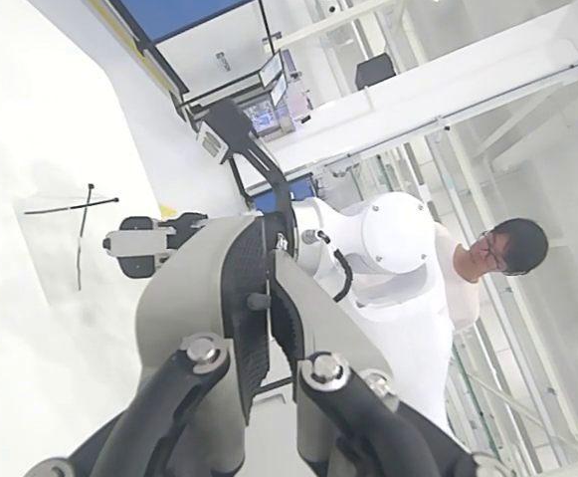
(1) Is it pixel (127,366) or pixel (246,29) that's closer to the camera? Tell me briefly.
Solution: Pixel (127,366).
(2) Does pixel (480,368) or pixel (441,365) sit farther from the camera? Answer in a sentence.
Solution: Pixel (480,368) is the farther one.
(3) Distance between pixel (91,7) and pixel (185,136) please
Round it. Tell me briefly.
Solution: Just about 1.1 m.
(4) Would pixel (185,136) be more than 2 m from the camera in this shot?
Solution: Yes.
